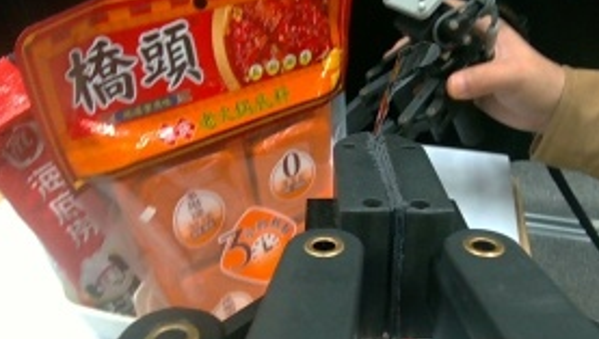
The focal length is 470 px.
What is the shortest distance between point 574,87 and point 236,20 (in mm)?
287

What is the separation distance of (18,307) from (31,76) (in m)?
0.256

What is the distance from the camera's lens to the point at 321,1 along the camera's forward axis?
28.5 centimetres

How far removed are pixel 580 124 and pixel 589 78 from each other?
3.9 centimetres

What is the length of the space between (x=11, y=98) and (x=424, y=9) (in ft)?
0.915

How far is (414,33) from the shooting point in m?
0.389

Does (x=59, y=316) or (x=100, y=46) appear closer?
(x=100, y=46)

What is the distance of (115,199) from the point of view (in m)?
0.262

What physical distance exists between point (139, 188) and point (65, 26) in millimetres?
87

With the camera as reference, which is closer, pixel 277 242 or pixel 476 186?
pixel 277 242

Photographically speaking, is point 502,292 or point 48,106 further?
point 48,106

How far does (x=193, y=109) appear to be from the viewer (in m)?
0.268

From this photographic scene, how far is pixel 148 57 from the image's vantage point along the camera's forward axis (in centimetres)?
24.4

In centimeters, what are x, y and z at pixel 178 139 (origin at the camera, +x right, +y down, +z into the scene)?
(-6.5, -1.6, 26.5)

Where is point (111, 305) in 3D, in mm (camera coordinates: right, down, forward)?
(-129, 94, 331)

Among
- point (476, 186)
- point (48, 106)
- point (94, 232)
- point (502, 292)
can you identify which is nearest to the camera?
point (502, 292)

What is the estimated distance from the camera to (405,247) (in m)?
0.087

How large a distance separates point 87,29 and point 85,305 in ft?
0.626

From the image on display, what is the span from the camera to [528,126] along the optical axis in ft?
1.314

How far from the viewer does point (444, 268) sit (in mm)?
76

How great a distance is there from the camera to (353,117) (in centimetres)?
39.7

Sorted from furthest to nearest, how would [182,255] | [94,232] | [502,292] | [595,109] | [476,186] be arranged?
[476,186], [595,109], [94,232], [182,255], [502,292]

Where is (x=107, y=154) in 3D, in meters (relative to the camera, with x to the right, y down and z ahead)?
(-0.097, -0.007, 0.249)
